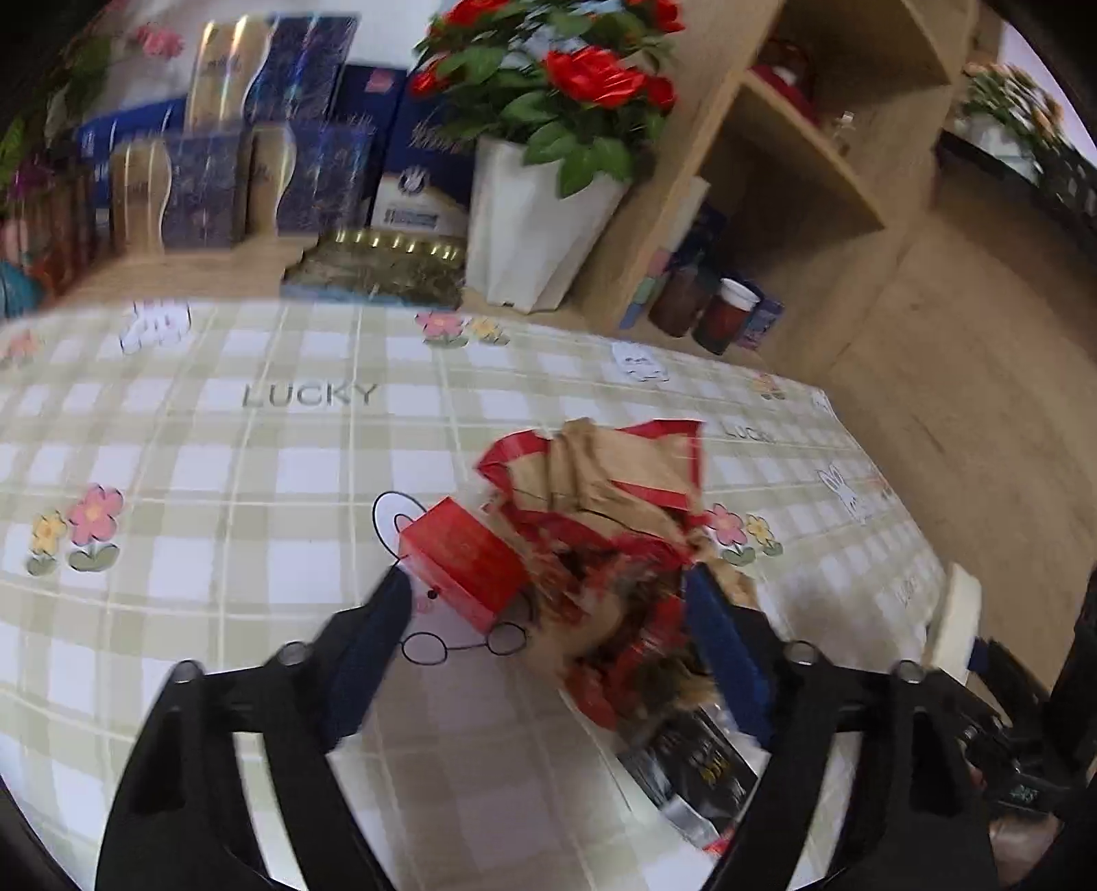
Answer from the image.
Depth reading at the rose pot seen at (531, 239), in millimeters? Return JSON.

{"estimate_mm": 396}

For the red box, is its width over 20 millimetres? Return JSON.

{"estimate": true}

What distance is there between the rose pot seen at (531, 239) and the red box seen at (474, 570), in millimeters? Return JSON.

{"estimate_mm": 352}

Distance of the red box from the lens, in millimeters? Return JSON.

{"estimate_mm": 175}

